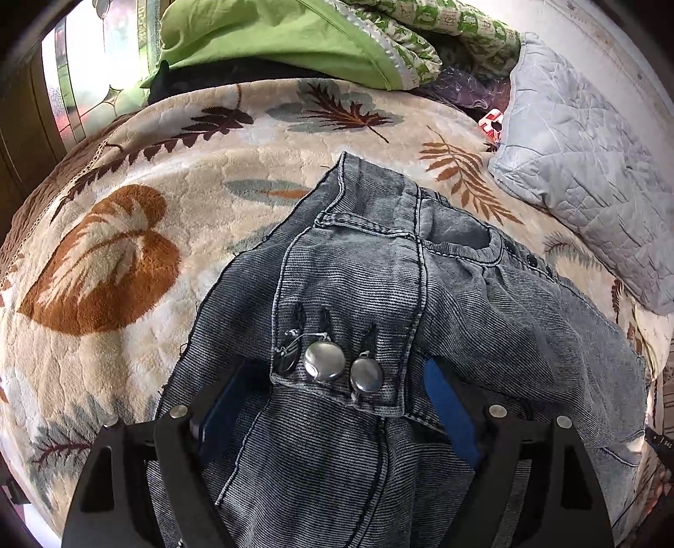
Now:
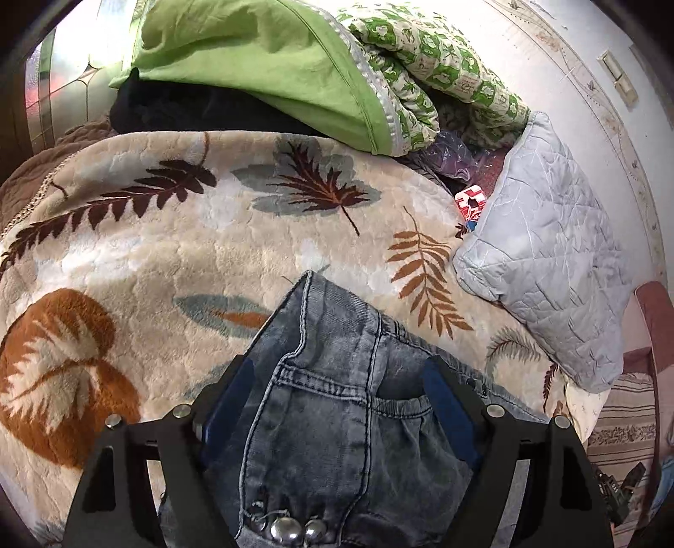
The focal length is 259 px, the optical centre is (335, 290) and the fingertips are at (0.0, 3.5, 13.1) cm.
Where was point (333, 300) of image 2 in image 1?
[369, 171]
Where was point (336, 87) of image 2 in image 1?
[335, 37]
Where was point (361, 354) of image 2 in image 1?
[404, 208]
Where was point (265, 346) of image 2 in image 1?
[308, 207]
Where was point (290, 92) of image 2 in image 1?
[298, 47]
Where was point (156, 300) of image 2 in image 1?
[206, 183]
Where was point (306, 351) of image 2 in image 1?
[346, 200]
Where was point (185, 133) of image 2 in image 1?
[220, 87]
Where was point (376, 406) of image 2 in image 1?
[427, 245]
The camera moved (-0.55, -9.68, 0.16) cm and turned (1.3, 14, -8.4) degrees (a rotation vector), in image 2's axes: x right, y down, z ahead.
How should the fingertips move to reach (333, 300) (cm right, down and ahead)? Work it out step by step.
Match in image 1: (369, 171)
Lens distortion: too large to triangulate
Depth ≈ 19.3 cm
Right of the camera = (x - centre x) × depth / focal length = (333 - 335) × 19.3 / 259 = -0.1 cm
Down from the camera = (y - centre y) × depth / focal length = (300 - 290) × 19.3 / 259 = 0.7 cm
Offset = (right, down, depth) - fingertips = (-0.1, 0.7, 19.3) - (0.0, 3.5, 13.1) = (-0.1, -2.8, 6.2) cm
Between the fingers? no
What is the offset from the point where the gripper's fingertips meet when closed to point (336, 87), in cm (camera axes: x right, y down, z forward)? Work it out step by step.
Match in image 1: (335, 37)
Lens distortion: too large to triangulate
Depth ≈ 20.6 cm
Right of the camera ≈ 0.1 cm
Down from the camera ≈ -20.8 cm
Offset = (right, down, depth) - fingertips = (0.1, -20.8, 20.6) - (0.0, 3.5, 13.1) = (0.1, -24.3, 7.5) cm
Between the fingers? no
